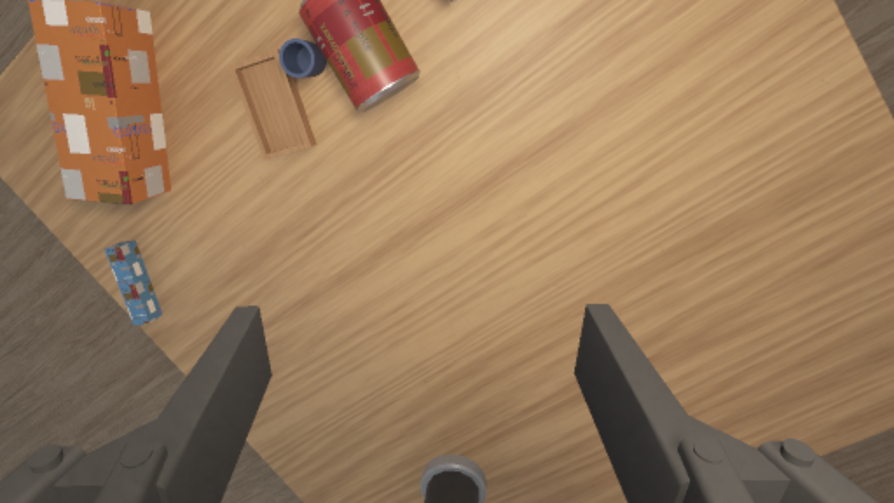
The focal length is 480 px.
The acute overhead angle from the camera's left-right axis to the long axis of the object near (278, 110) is 75 deg.
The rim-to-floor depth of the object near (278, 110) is 0.5 inches.
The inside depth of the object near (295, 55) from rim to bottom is 1.5 inches.
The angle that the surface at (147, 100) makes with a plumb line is 0 deg.
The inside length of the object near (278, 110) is 3.6 inches.
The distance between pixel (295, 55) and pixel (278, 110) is 2.5 inches.
